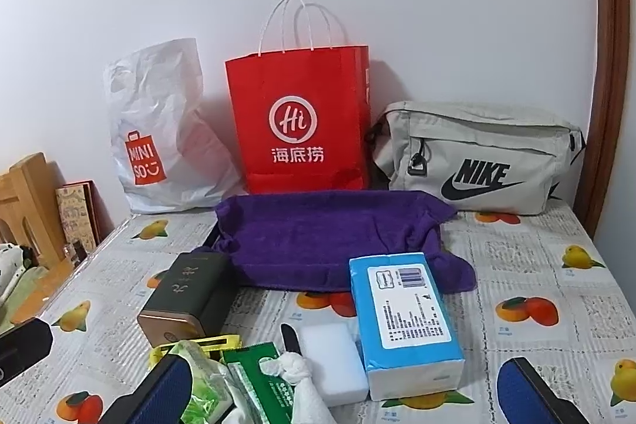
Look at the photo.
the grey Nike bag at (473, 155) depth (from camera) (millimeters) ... 553
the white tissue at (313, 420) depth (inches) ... 10.7
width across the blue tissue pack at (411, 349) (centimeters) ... 8.6
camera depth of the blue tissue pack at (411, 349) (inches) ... 12.1
